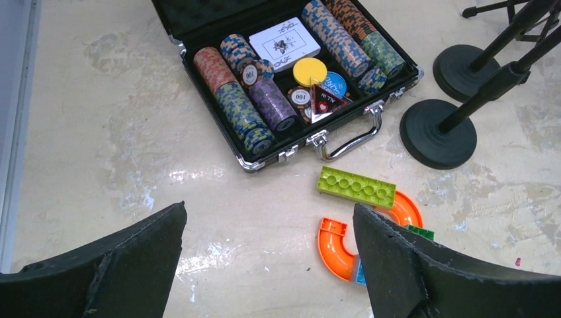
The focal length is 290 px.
Input: How much reach is still needed along the approach axis to get level with the stand at (437, 129), in centimeters? Just the number.
Output: 22.0
Input: In this wrist-cam shot, is the stand at (437, 129) on the left or the right side of the fingers?
Output: right
